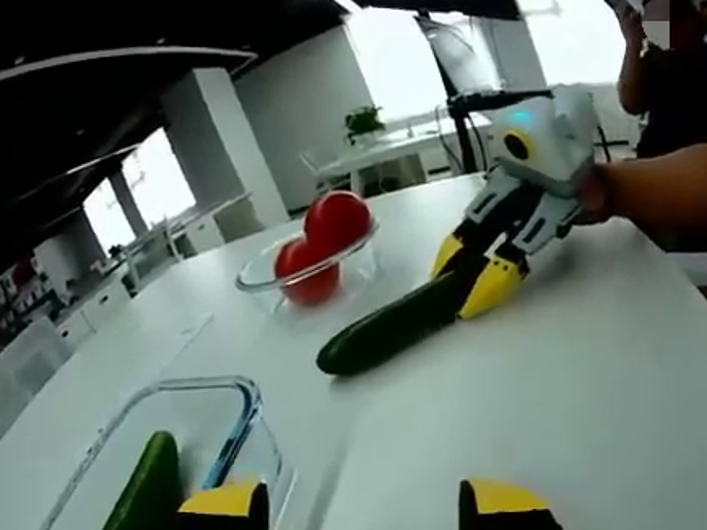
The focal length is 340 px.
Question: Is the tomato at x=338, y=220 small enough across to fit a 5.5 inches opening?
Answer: yes

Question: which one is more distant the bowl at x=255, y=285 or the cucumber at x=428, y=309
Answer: the bowl

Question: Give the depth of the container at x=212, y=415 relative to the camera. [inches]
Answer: approx. 10.7 inches

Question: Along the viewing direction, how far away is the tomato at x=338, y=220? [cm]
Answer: approx. 32.2 centimetres

